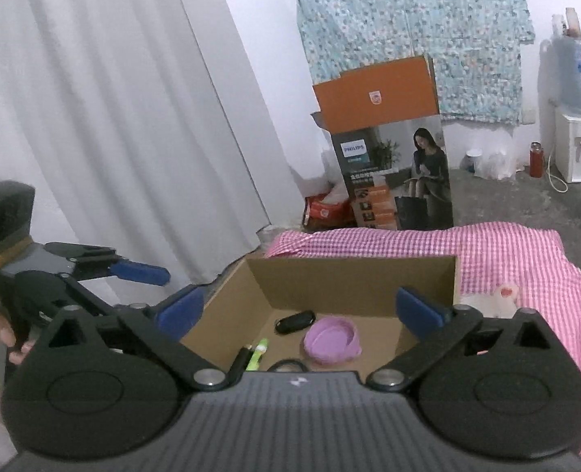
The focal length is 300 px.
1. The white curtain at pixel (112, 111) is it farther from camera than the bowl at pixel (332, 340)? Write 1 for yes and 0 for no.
1
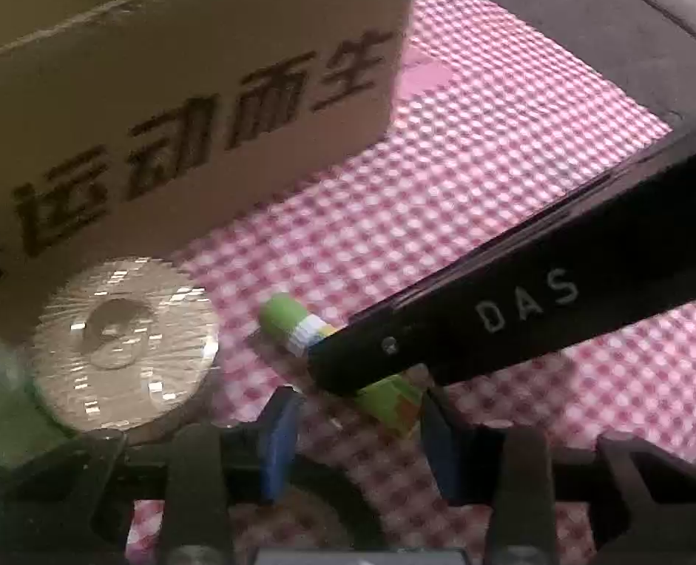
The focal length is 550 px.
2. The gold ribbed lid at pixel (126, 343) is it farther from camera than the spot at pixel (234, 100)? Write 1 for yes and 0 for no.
0
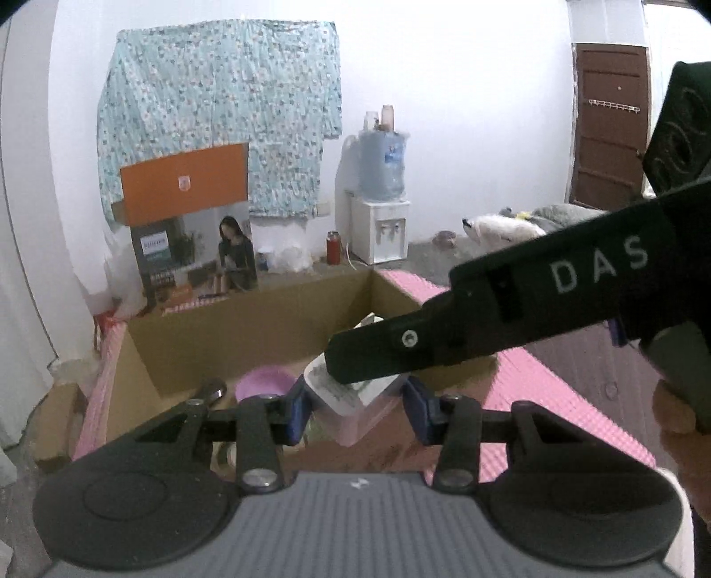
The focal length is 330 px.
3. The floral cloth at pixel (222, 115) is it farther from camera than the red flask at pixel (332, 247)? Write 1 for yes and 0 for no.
0
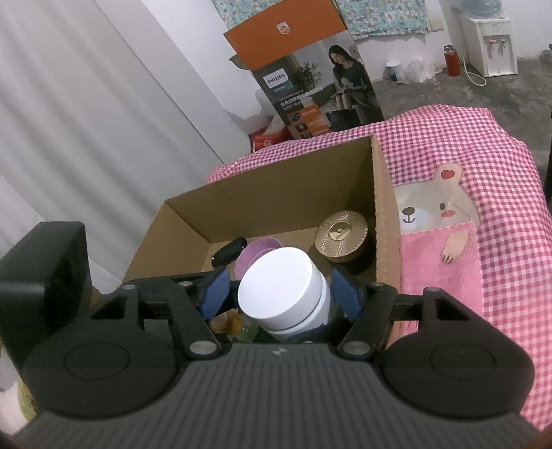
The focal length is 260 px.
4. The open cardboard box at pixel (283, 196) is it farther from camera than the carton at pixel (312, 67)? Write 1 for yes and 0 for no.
0
